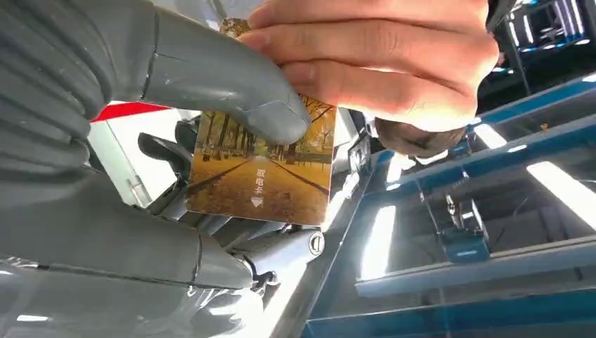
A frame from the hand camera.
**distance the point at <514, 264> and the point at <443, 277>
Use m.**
0.46

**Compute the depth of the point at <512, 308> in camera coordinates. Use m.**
1.86

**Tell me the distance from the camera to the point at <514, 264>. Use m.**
1.99

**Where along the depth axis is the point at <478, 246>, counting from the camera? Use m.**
1.93

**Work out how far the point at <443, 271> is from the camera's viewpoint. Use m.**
2.18

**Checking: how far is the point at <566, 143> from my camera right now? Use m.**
3.33

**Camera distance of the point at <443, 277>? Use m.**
2.18

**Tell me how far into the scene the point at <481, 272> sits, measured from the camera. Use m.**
2.08

